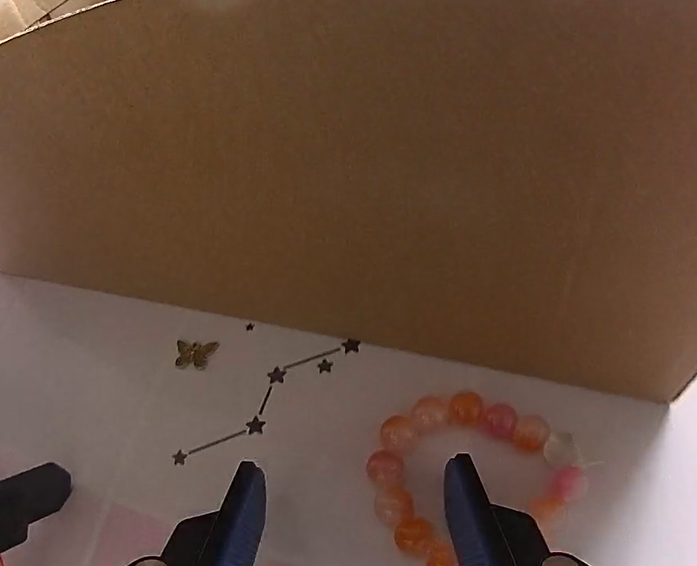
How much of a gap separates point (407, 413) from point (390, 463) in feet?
0.047

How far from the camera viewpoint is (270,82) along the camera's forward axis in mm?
74

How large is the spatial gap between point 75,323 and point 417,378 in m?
0.122

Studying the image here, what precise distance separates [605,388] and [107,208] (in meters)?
0.138

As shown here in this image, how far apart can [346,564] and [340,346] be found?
60 mm

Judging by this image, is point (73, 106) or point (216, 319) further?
point (216, 319)

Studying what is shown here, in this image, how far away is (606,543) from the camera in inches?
3.73

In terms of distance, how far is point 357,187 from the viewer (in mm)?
89

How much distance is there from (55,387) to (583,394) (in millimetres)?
164

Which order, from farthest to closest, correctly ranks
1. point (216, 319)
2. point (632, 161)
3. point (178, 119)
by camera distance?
1. point (216, 319)
2. point (178, 119)
3. point (632, 161)

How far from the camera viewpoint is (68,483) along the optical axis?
0.395ft

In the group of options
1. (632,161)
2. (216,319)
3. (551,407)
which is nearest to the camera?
(632,161)

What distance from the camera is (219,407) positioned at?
133 mm

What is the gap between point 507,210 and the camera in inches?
3.20

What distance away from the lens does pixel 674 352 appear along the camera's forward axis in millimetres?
95

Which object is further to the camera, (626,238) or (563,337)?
(563,337)

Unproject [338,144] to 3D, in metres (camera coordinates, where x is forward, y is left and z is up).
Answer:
(0.081, 0.002, 0.023)

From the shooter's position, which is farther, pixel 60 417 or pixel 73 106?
pixel 60 417

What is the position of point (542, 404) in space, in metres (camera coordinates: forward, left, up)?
(0.119, -0.050, -0.030)

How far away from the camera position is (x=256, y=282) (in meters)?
0.128

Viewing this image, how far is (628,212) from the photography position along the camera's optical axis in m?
0.071

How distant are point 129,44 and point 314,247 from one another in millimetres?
58

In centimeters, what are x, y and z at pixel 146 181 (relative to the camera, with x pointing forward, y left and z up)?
(10.5, 4.5, 2.4)
